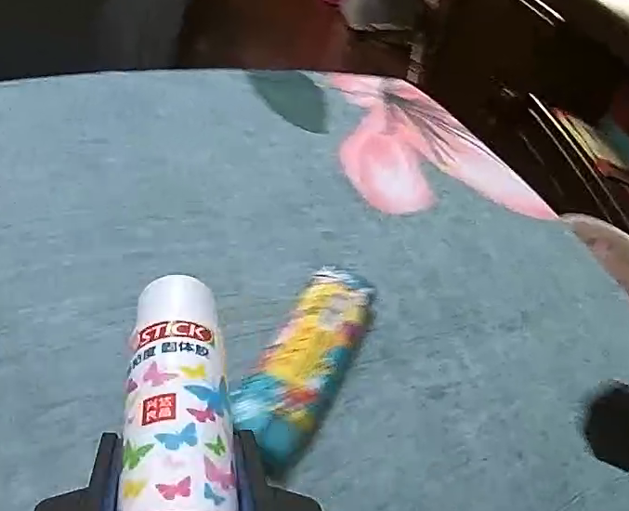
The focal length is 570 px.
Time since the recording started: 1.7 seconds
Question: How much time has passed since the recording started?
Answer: 1.7 seconds have passed since the recording started.

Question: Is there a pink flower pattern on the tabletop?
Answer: Yes, there is.

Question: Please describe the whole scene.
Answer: A gripper at the bottom of the view is at a white glue stick decorated with colorful butterflies. Beside it, a blurry yellow and teal item lies on a blue-green surface with a pink flower design. The background is dark and cluttered.

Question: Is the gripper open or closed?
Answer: The gripper is partly open, with its jaws on either side of an object.

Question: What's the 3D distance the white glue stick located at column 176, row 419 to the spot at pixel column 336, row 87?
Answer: About 28.6 cm

